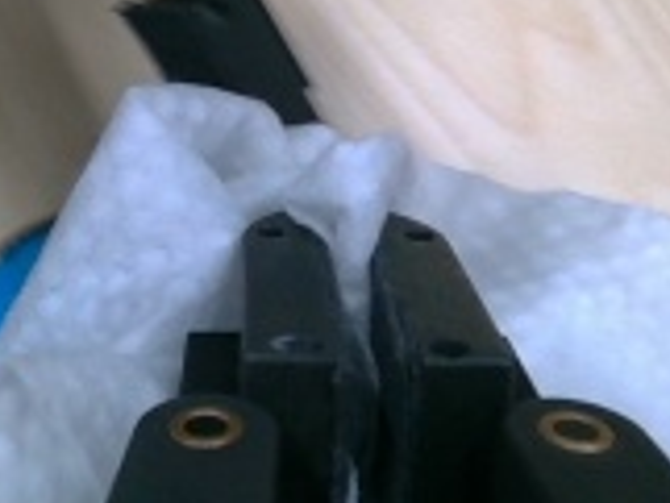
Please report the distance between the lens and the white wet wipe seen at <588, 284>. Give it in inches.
~3.8 in.
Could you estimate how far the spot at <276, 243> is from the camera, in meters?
~0.086 m.
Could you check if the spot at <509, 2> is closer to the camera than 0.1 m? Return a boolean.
False
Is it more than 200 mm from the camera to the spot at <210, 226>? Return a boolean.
False
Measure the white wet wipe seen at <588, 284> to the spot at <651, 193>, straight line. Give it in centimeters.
~7.1 cm.
